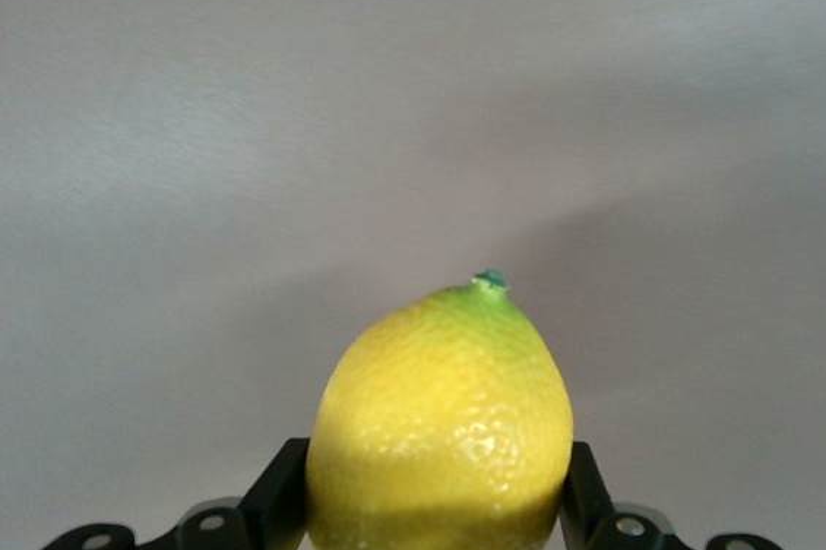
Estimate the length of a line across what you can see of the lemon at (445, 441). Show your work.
Real size ≈ 6.5 cm
Edges: (310, 441), (570, 441)
Size in pixels = 570 - 310 = 260 px
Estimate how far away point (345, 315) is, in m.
0.250
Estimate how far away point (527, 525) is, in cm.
13.2
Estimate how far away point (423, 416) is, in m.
0.126
